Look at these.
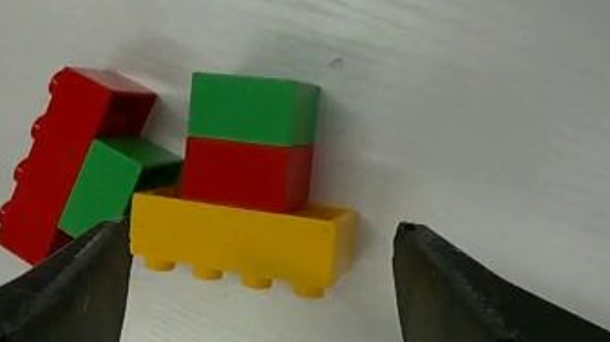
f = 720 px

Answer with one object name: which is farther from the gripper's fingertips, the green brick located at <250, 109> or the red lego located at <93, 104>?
the red lego
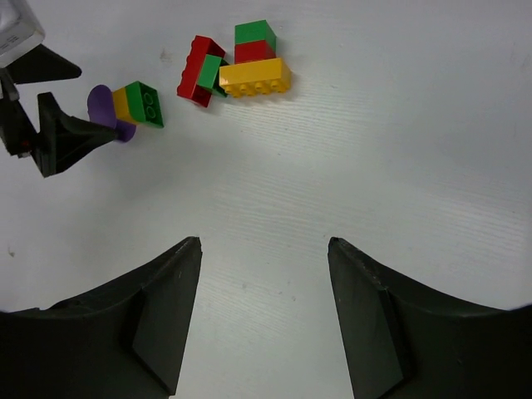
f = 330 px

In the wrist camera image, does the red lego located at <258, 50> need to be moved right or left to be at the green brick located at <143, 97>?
left
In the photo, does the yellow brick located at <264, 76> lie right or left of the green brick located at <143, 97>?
right
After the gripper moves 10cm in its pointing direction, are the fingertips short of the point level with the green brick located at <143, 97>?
yes
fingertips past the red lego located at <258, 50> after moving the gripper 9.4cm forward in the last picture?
no
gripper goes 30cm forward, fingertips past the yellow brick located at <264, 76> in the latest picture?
yes
